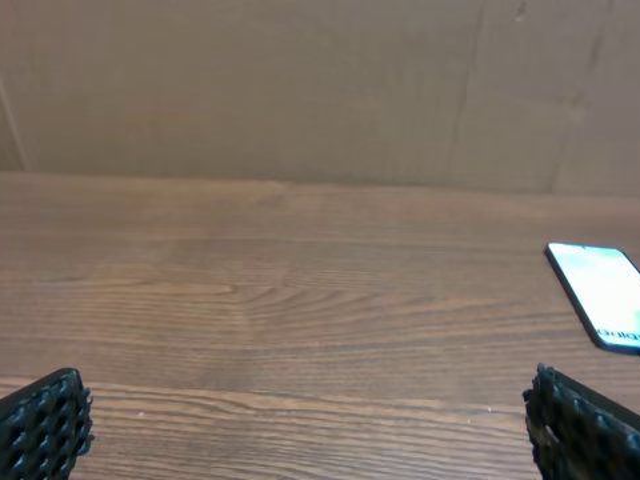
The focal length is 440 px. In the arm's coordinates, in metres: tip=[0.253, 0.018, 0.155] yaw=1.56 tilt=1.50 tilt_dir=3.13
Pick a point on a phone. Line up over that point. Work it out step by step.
Phone: at (632, 324)
Spot straight below the gripper: below the image
Gap right in the image ~ 0.282 m
Gap up in the image ~ 0.208 m
Image right, in the arm's axes = (cos(yaw), sin(yaw)) = (cos(1.56), sin(1.56)) = (0.011, 1.000)
Image up, in the arm's axes = (-sin(yaw), cos(yaw)) = (-1.000, 0.011)
Move = gap right * image right + gap up * image up = 0.282 * (0.011, 1.000) + 0.208 * (-1.000, 0.011) = (-0.205, 0.284) m
Target = tip + move = (0.253, 0.018) + (-0.205, 0.284) = (0.048, 0.302) m
Distance to move = sqrt((-0.205)**2 + 0.284**2) = 0.350 m
Lined up before moving (within 0.02 m)? 0.350 >= 0.02, so no
